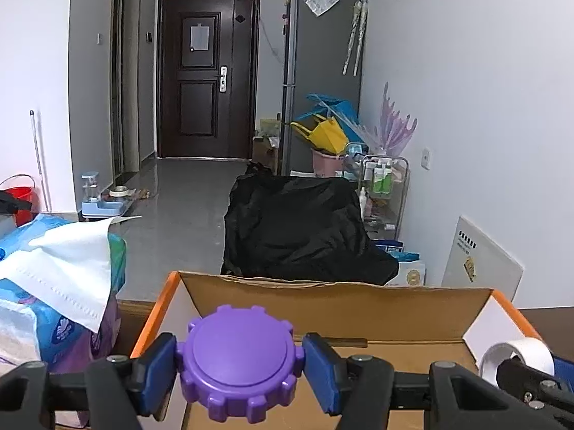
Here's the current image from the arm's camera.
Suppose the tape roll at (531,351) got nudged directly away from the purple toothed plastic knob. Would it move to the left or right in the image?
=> right
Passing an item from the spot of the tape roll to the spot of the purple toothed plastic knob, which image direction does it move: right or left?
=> left
